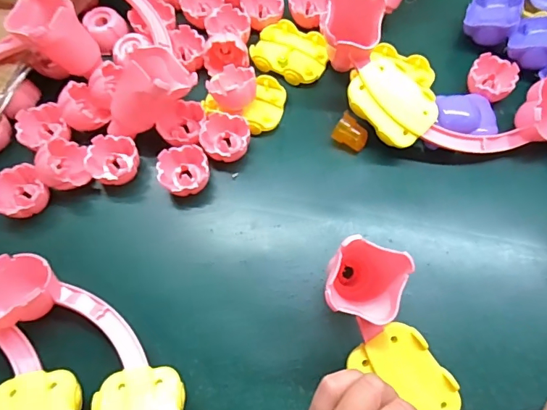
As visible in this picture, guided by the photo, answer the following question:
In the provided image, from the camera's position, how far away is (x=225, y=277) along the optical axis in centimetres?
41.3

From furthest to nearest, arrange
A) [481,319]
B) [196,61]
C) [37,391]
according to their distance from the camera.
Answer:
[196,61], [481,319], [37,391]

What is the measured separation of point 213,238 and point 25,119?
0.234m

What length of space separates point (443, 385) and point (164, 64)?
0.378m

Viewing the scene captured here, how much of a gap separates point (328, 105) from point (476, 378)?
30.4 cm

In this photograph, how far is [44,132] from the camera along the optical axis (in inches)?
18.36

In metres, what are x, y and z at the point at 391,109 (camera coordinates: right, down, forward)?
(0.115, -0.094, 0.421)

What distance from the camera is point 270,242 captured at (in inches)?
16.73

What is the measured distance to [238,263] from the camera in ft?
1.372

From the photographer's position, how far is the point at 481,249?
0.409 meters

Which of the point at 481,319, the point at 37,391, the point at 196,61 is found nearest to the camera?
the point at 37,391

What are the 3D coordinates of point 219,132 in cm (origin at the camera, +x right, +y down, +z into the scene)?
(-5.5, -7.5, 46.0)

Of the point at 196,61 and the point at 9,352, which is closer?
the point at 9,352

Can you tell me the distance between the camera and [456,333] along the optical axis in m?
0.379

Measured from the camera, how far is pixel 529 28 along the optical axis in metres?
0.499

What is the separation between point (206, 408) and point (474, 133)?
364 mm

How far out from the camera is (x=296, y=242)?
0.423 m

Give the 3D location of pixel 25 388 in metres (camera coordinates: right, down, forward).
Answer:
(-0.190, 0.141, 0.349)

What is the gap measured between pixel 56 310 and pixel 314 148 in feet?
0.935

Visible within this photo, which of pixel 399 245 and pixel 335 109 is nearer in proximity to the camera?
pixel 399 245

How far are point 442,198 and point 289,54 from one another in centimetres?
23.2

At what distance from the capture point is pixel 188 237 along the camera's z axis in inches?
17.07

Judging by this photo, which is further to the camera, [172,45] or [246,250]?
[172,45]
